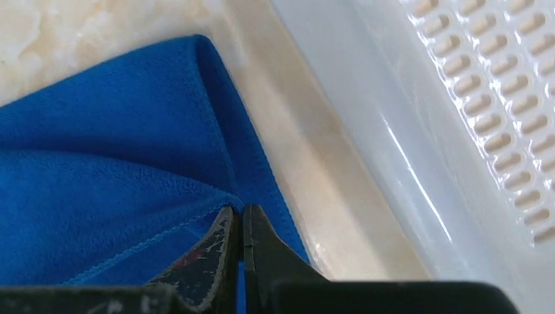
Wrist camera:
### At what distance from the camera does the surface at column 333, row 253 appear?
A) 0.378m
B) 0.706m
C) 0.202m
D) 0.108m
C)

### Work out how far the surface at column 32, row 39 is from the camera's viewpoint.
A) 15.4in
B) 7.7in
B)

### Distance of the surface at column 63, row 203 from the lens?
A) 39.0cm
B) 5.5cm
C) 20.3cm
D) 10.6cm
C)

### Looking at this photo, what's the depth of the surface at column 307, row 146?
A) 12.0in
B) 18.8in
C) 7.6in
C)

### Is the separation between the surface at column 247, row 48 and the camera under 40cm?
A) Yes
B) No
A)

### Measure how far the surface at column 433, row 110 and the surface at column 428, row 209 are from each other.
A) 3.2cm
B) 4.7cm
B)

